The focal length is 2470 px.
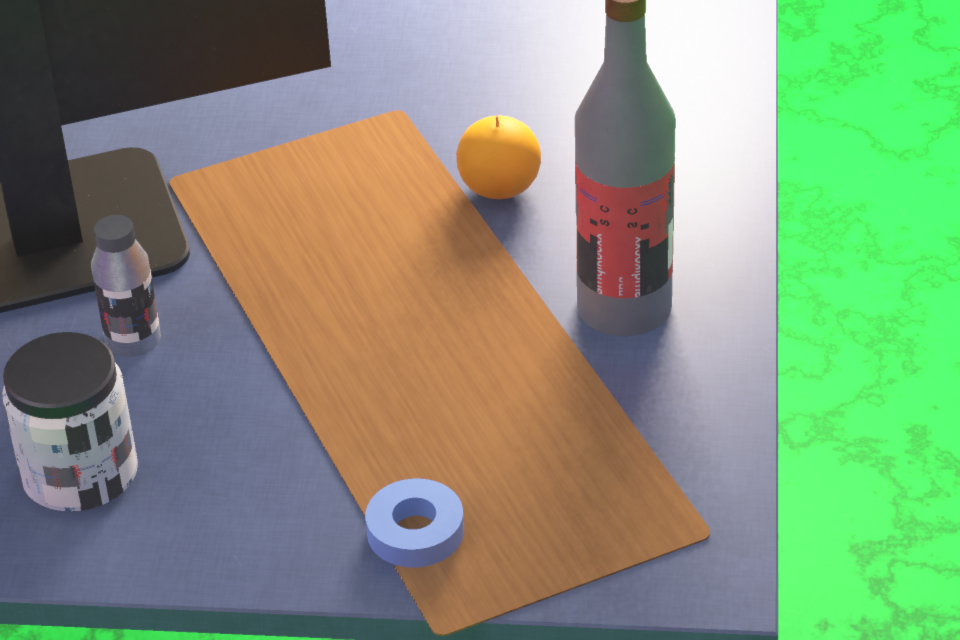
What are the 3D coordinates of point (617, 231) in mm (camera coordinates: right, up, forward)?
(104, 67, 1880)

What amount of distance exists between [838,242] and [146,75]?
4.126 ft

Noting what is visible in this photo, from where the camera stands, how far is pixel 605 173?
6.056ft

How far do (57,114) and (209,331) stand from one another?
20.9cm

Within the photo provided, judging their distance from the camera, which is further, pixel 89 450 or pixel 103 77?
pixel 103 77

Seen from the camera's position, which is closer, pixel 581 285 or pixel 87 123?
pixel 581 285

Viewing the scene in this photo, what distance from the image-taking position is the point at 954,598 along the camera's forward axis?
259.2 centimetres

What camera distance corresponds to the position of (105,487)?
1.816 meters

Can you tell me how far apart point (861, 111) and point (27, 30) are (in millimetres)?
1570

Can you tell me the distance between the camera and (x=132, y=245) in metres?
1.900

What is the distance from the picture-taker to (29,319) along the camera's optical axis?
1991 millimetres

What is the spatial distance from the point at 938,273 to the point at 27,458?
148.1cm

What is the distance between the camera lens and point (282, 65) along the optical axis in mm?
2028

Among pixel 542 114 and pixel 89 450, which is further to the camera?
pixel 542 114

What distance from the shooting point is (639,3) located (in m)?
1.772

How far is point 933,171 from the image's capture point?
3.124 meters

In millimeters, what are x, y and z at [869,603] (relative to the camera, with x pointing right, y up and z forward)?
(408, -297, 2591)
